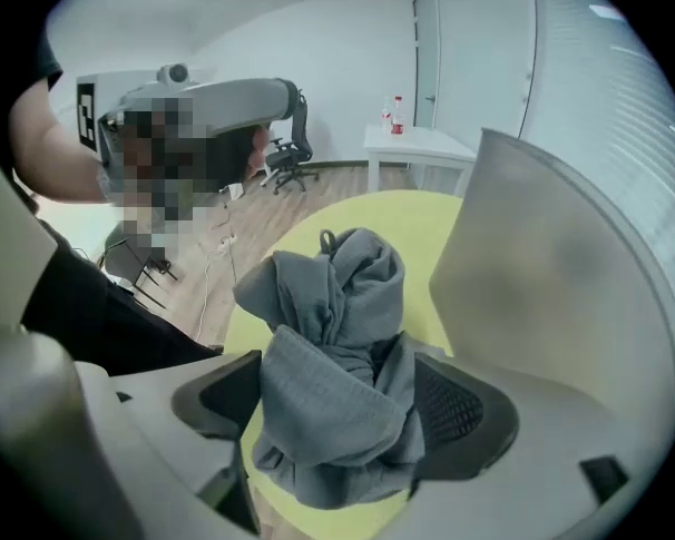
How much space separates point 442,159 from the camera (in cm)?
67.7

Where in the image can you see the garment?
[331, 364]

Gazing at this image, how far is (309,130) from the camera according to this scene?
83.76 inches

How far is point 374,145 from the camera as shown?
0.70 metres

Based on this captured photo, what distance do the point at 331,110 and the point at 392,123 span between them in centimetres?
187.1

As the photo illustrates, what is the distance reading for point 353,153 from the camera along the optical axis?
2.32m

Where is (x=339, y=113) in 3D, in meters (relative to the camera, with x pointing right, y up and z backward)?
(0.044, 2.208, -1.863)

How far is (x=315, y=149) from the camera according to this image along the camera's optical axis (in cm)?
236.2

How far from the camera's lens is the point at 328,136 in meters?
2.17

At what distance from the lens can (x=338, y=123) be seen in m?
1.98

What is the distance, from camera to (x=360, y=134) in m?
2.07

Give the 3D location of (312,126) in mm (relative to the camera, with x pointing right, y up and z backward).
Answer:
(-359, 2165, -2068)
